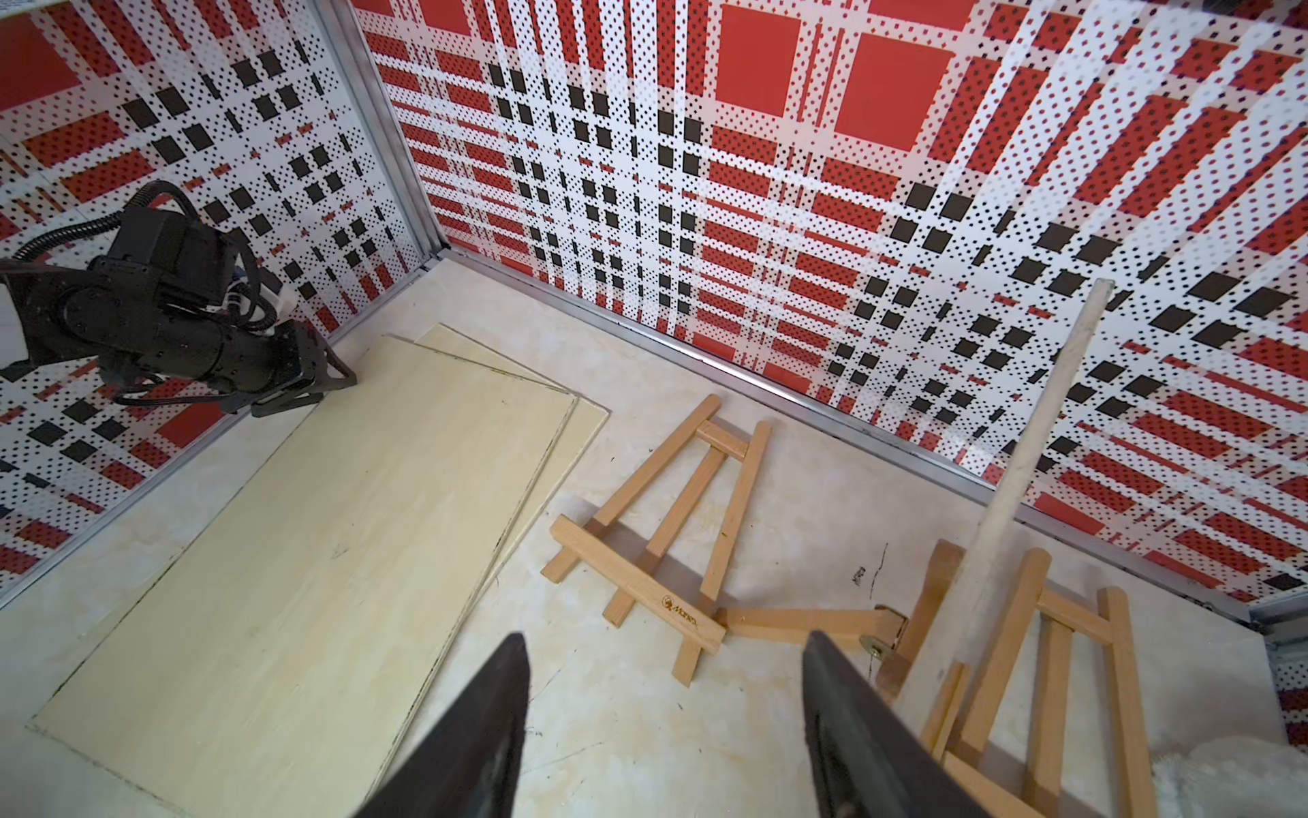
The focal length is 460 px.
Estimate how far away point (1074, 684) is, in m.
0.431
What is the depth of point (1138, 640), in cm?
45.5
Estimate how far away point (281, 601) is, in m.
0.444
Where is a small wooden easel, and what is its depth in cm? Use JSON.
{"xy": [642, 589], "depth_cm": 42.6}
